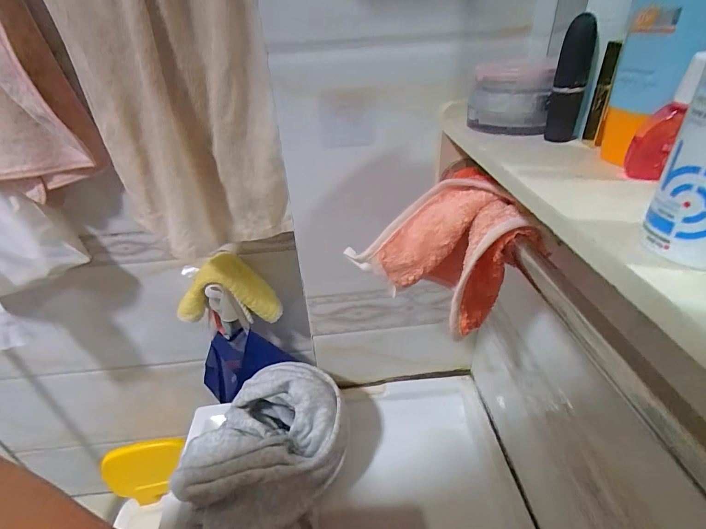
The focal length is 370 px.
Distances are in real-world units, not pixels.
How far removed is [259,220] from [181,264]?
1.088 ft

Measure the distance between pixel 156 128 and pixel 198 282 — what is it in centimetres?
30.0

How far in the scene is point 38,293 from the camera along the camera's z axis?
777 mm

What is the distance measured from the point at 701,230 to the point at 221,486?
52.0cm

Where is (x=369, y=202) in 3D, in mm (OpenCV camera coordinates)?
(22, -81, 474)

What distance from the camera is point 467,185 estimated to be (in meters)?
0.312

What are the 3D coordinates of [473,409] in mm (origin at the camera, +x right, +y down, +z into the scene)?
(202, 245, 616)

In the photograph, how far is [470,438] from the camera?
0.601 metres

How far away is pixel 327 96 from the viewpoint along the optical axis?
0.375 metres

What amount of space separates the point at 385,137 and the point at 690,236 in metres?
0.321

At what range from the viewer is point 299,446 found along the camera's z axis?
0.476 metres

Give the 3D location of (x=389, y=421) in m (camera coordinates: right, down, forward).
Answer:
(0.061, 0.264, 0.614)

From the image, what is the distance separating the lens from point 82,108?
601 mm

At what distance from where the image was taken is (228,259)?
2.496 feet

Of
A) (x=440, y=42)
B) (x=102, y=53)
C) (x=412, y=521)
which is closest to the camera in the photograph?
(x=440, y=42)

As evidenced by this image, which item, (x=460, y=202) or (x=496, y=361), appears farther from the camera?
(x=496, y=361)

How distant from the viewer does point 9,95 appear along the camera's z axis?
1.626 ft

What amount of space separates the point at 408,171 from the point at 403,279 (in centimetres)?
14.5

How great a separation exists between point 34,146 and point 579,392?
77.9 cm

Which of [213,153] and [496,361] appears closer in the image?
[213,153]

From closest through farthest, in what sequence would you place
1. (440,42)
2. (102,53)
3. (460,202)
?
(460,202)
(440,42)
(102,53)

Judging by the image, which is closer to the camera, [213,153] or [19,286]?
[213,153]

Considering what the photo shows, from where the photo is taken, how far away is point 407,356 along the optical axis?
61.0cm
